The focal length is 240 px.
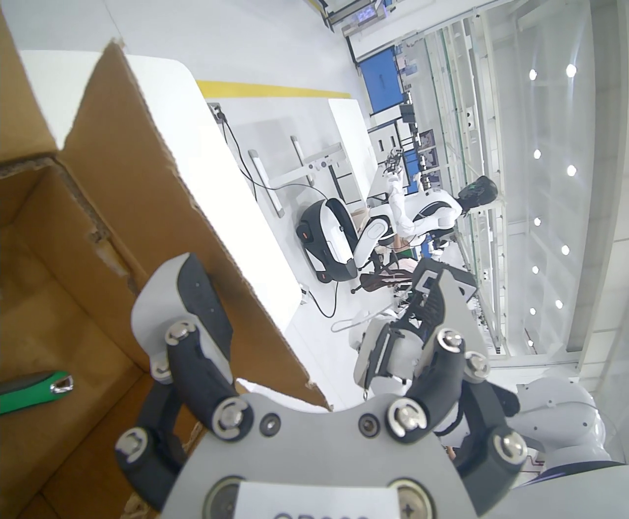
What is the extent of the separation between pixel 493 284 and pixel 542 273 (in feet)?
3.42

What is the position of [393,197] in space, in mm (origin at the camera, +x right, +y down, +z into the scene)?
(506, -433, 1622)

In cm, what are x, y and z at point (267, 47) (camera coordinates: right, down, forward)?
(-50.7, -200.6, 211.5)

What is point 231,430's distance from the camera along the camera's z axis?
0.185ft

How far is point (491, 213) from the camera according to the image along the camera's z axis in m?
5.31

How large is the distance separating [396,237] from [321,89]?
2537 millimetres

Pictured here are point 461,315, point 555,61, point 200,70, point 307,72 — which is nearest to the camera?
point 461,315

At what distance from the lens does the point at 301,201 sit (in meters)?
2.18

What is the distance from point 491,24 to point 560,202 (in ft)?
12.61

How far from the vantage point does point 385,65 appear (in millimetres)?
5113

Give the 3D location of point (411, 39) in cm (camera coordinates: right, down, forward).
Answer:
(187.4, -460.4, 460.8)

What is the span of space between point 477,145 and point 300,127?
494.5 centimetres

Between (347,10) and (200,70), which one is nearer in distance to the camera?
(200,70)

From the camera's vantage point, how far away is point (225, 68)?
1.55 meters

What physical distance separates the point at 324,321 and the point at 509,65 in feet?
20.86

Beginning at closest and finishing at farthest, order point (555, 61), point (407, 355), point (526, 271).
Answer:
point (407, 355) → point (555, 61) → point (526, 271)

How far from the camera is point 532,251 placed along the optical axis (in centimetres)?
522.0

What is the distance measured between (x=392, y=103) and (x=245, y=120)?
516.7 cm

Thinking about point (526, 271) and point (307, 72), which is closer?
point (307, 72)

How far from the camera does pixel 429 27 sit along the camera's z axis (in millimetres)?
4244

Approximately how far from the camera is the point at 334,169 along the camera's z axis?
9.939 ft

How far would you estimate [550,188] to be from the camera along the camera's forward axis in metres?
4.67

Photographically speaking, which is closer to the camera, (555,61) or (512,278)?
(555,61)
